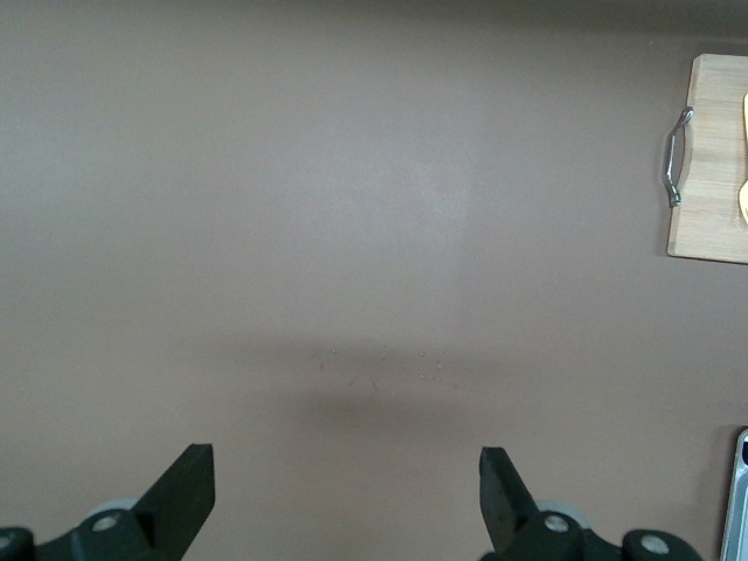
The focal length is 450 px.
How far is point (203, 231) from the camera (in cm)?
57.3
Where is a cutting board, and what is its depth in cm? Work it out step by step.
Position in the image: (707, 224)
Endpoints: (707, 258), (723, 55)
Span in pixels = sqrt((723 - 707)**2 + (258 - 55)**2) = 204 px
Actual span ~ 24.0 cm
Depth = focal length * actual span / span in pixels = 450 * 24.0 / 204 = 52.9 cm
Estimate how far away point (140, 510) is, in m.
0.12
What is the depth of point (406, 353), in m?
0.57
